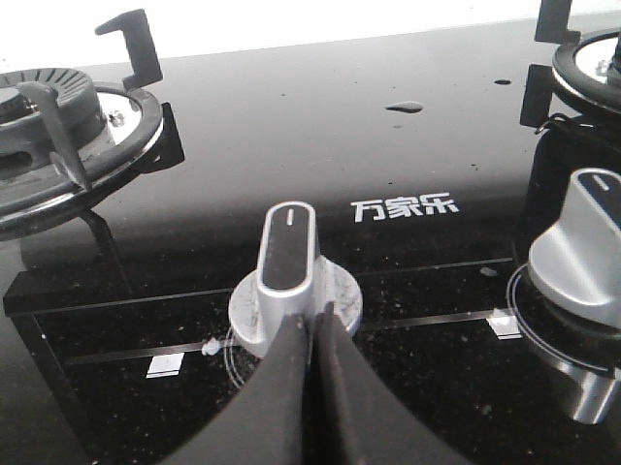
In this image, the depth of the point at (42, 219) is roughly 242 mm.
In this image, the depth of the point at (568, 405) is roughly 137 mm.
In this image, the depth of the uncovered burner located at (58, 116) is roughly 223 mm.
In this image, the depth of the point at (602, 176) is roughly 159 mm.
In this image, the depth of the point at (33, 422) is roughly 147 mm.
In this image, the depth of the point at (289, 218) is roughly 153 mm.
